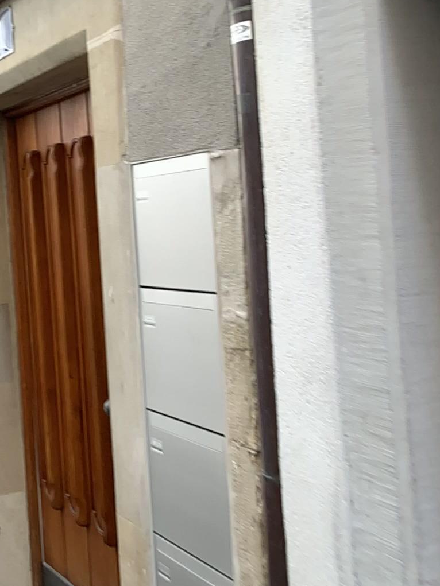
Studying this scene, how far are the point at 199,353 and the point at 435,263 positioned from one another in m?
0.72

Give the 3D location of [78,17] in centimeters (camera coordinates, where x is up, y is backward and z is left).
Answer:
(77, -253, 40)

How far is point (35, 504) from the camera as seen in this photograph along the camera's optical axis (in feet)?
12.9

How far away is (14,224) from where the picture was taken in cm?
369

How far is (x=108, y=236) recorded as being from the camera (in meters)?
2.46

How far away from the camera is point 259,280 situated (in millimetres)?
1873

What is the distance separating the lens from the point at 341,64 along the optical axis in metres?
1.56

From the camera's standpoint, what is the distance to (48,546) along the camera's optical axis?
3852 millimetres

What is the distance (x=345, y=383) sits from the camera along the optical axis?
64.8 inches

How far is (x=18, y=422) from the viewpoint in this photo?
12.8 feet

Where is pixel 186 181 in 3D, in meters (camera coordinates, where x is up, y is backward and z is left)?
(0.26, -2.11, 0.08)

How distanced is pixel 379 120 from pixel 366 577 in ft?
2.57

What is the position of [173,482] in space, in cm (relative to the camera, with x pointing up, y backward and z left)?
(-46, -230, 12)

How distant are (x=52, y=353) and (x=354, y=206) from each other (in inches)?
86.9

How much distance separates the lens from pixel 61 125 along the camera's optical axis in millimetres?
3281

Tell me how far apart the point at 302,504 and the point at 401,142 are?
27.7 inches
